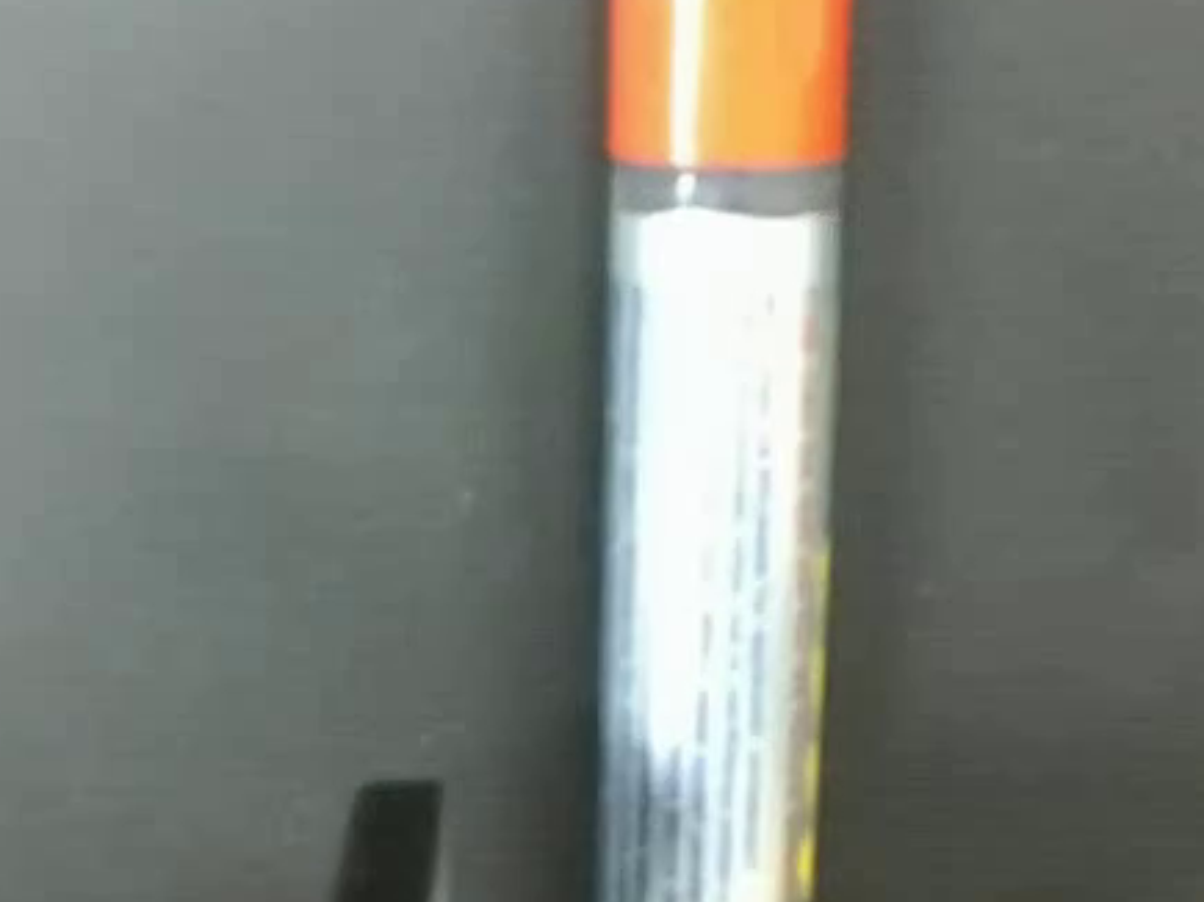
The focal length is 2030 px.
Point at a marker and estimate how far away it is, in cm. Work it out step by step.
Position in the image: (709, 623)
Edge pixels: (604, 434), (833, 441)
Span in pixels = sqrt((833 - 604)**2 + (441 - 434)**2) = 229 px
Real span ~ 1.8 cm
Depth = focal length * real span / span in pixels = 2030 * 1.8 / 229 = 16.0 cm
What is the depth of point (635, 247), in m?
0.159
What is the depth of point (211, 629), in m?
0.181
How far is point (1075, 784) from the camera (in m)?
0.187
